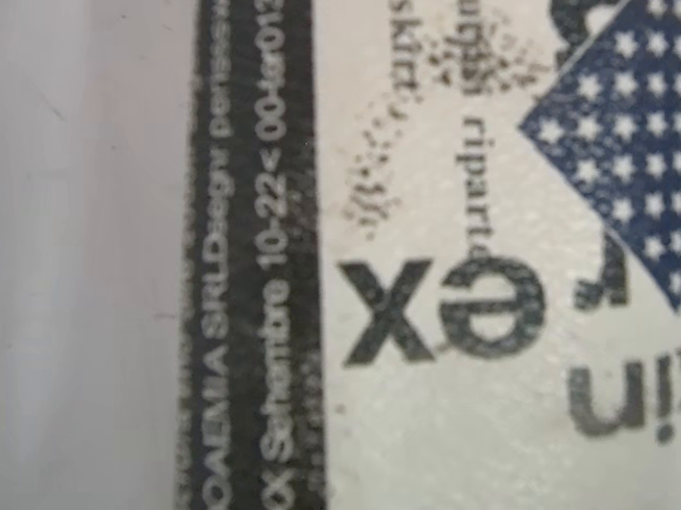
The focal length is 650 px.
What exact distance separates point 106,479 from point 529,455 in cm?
10.3

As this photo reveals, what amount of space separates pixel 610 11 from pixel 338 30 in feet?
0.096

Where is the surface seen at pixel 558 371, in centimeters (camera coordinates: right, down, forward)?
(2.3, 1.1, 6.6)

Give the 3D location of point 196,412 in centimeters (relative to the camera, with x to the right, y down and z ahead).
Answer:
(-1.3, 1.4, 6.9)

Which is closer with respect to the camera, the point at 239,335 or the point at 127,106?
the point at 239,335

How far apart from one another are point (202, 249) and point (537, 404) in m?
0.037

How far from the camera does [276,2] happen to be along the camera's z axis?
0.065m

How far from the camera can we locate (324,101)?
65 mm

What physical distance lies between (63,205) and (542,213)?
11.4cm

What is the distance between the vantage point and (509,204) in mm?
64

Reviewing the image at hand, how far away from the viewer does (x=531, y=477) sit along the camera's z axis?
6.7 cm

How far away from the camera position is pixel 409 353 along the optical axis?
6.6 cm

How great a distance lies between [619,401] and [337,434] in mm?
29

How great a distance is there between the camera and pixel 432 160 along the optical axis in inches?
2.53

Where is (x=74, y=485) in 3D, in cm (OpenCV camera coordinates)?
(-5.1, 4.1, 14.5)

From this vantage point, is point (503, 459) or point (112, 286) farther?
point (112, 286)

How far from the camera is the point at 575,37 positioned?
6.4 centimetres

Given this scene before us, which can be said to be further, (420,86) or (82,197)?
(82,197)

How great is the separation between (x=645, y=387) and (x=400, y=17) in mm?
45

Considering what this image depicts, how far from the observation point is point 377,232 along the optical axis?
65 millimetres

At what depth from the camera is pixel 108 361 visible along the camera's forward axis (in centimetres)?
14.6
